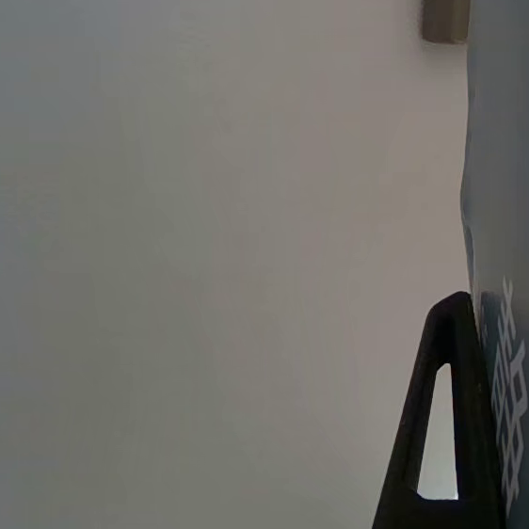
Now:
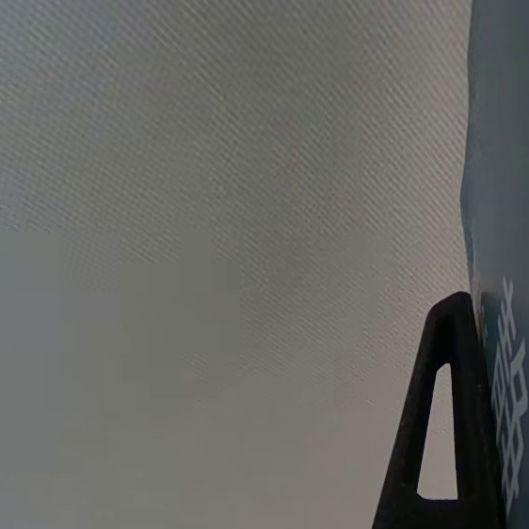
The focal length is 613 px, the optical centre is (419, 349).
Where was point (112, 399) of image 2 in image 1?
[146, 84]
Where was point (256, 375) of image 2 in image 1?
[254, 76]
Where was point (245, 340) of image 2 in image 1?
[250, 35]
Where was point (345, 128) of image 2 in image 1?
out of view
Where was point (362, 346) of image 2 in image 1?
[328, 60]
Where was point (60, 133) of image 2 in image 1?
out of view
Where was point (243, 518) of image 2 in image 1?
[227, 252]
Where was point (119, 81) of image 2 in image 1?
out of view
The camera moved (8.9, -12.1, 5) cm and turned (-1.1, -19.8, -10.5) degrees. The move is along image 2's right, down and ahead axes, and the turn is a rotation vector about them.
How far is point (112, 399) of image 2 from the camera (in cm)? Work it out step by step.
Same point in image 1: (146, 84)
Lens distortion: small
Without the rotation = (146, 84) rotated by (1.1, 19.8, 10.5) degrees = (421, 66)
Disparity in y = 66 - 399 = -333 px
Pixels from centre = 66 - 349 = -283 px
Depth = (focal length * move down - pixels from centre * move ahead) / disparity = (613 * (-12.1) - (-283) * 5) / (-333) = (-7417.3 - (-1415)) / (-333) = -6002.3 / (-333) = 18.0 cm
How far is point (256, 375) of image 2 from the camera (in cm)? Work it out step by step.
Same point in image 1: (254, 76)
Lens distortion: small
Without the rotation = (254, 76) rotated by (1.1, 19.8, 10.5) degrees = (521, 61)
Disparity in y = 61 - 375 = -314 px
Pixels from centre = 61 - 349 = -288 px
Depth = (focal length * move down - pixels from centre * move ahead) / disparity = (613 * (-12.1) - (-288) * 5) / (-314) = (-7417.3 - (-1440)) / (-314) = -5977.3 / (-314) = 19.0 cm
